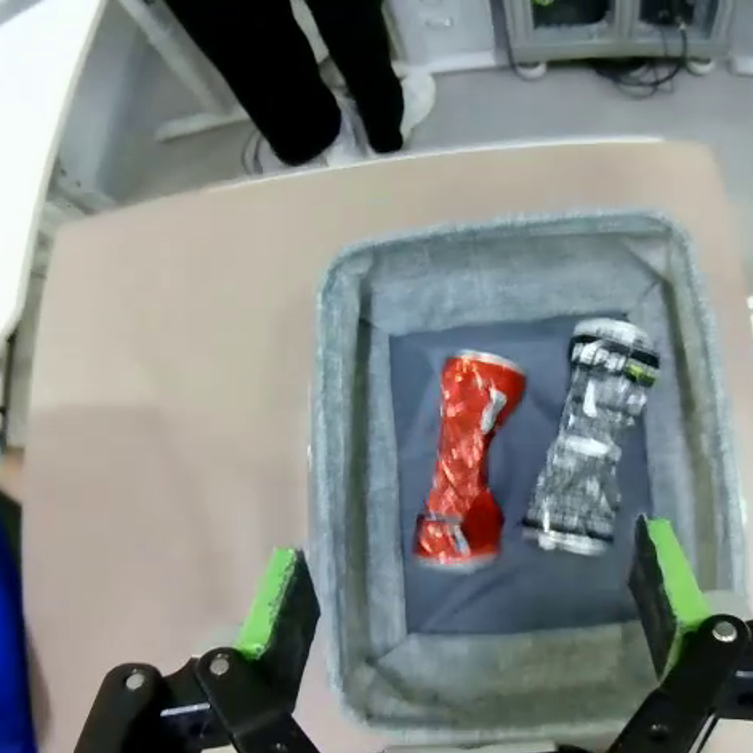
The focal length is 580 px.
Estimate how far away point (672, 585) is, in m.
0.109
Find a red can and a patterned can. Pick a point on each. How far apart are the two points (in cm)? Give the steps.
Red can: at (462, 478), depth: about 32.3 cm
Patterned can: at (590, 438), depth: about 30.9 cm
Gap in the image plane: about 7.5 cm
Depth gap = 32.3 - 30.9 = 1.4 cm
Distance = sqrt(gap in the image plane^2 + depth gap^2) = sqrt(7.5^2 + 1.4^2) = 7.6 cm
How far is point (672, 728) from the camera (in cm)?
7.0
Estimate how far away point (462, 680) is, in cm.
32.6
